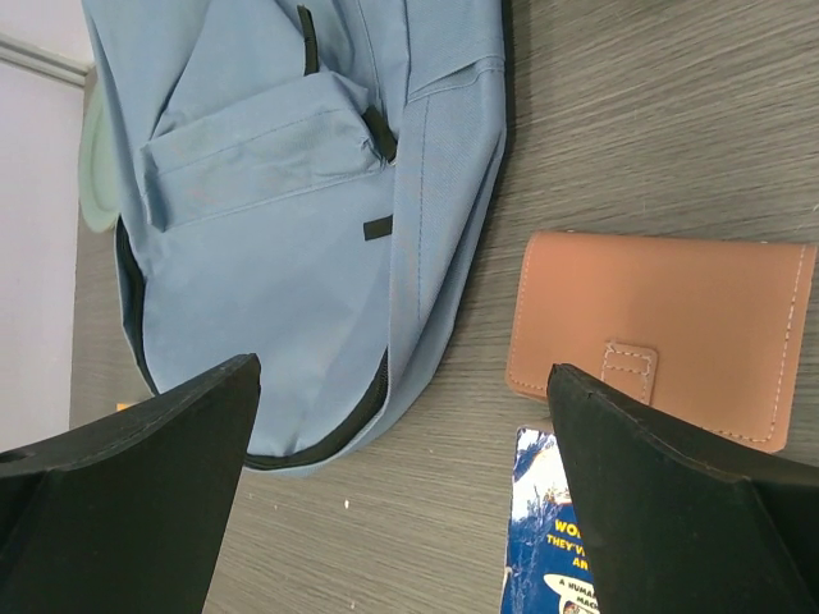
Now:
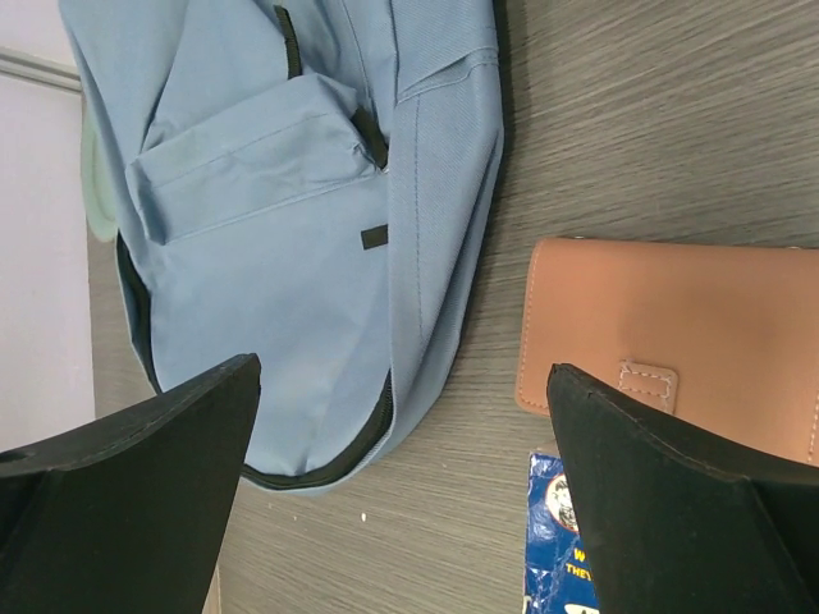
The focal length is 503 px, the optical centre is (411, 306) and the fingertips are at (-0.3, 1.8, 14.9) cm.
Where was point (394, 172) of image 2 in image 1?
[401, 166]
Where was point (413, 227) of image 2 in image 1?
[417, 219]
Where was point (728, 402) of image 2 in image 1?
[703, 378]
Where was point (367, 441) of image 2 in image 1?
[359, 421]
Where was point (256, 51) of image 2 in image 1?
[274, 48]
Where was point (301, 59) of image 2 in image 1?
[318, 58]
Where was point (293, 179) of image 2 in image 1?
[301, 171]
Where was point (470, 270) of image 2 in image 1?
[467, 262]
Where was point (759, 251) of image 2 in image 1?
[734, 245]
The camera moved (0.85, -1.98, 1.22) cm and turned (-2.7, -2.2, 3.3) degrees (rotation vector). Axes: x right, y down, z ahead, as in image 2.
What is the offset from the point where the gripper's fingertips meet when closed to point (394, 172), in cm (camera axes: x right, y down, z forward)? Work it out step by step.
In image 1: (401, 166)
Lens distortion: small
With the camera's turn undone = (401, 166) rotated by (2.7, 2.2, -3.3) degrees = (411, 140)
Shift in y = 140 - 172 = -32 px
Pixels from centre = 140 - 306 = -166 px
Depth = (focal length * move down - pixels from centre * move ahead) / shift = (503 * (-1.98) - (-166) * 1.22) / (-32) = (-995.94 - (-202.52)) / (-32) = -793.42 / (-32) = 24.8 cm
Right of the camera = (x - centre x) * depth / focal length = (394 - 411) * 24.8 / 503 = -0.8 cm
Down from the camera = (y - centre y) * depth / focal length = (172 - 306) * 24.8 / 503 = -6.6 cm
From the fingertips = (right, down, depth) - fingertips = (-0.8, -6.6, 24.8) - (-0.3, 1.8, 14.9) = (-0.5, -8.4, 9.9) cm
Between the fingers? no
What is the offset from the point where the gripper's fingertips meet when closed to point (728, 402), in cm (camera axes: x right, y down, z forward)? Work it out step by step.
In image 1: (703, 378)
Lens distortion: small
With the camera's turn undone = (703, 378) rotated by (2.7, 2.2, -3.3) degrees = (731, 338)
Shift in y = 338 - 402 = -64 px
Pixels from centre = 338 - 306 = 32 px
Depth = (focal length * move down - pixels from centre * move ahead) / shift = (503 * (-1.98) - 32 * 1.22) / (-64) = (-995.94 - 39.04) / (-64) = -1034.98 / (-64) = 16.2 cm
Right of the camera ≈ 10.4 cm
Down from the camera ≈ 3.1 cm
From the fingertips = (right, down, depth) - fingertips = (10.4, 3.1, 16.2) - (-0.3, 1.8, 14.9) = (10.7, 1.3, 1.3) cm
Between the fingers? no
